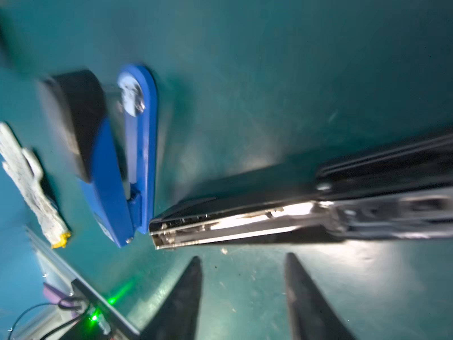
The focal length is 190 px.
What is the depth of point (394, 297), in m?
0.108
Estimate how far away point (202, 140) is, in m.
0.140
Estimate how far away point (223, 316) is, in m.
0.191
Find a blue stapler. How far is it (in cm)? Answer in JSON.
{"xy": [110, 144], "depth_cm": 13.5}
